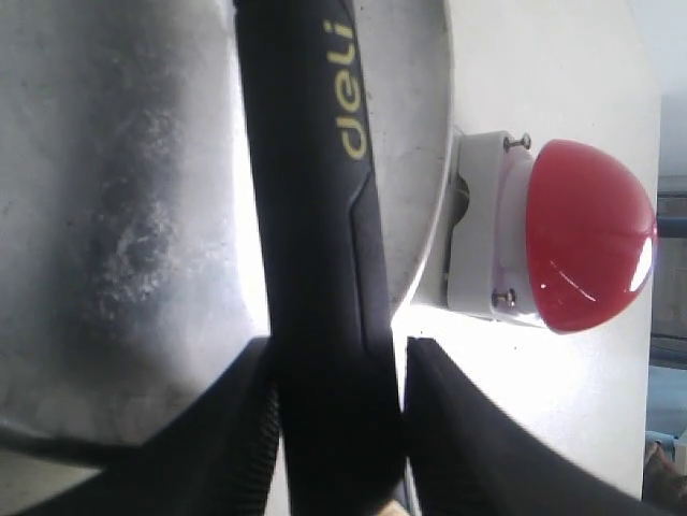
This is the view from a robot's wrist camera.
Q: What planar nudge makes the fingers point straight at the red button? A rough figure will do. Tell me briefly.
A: 10 centimetres right and 0 centimetres up, roughly.
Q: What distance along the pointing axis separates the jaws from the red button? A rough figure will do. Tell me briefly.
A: 11 centimetres forward.
